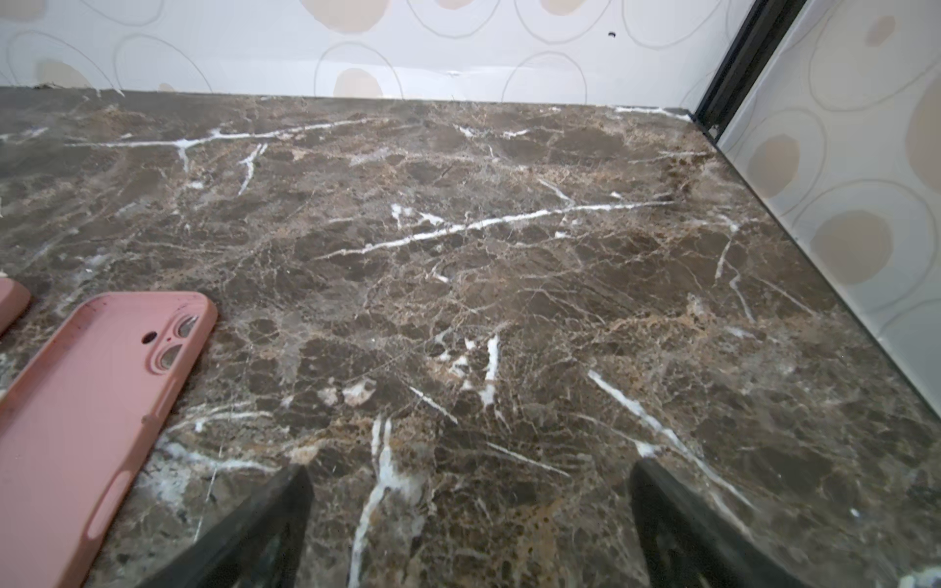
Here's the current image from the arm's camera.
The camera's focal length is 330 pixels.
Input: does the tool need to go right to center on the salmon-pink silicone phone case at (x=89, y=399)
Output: No
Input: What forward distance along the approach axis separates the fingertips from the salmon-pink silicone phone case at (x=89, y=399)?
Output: 62 mm
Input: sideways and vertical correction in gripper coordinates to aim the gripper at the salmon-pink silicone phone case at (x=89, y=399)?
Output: 185 mm left / 30 mm down
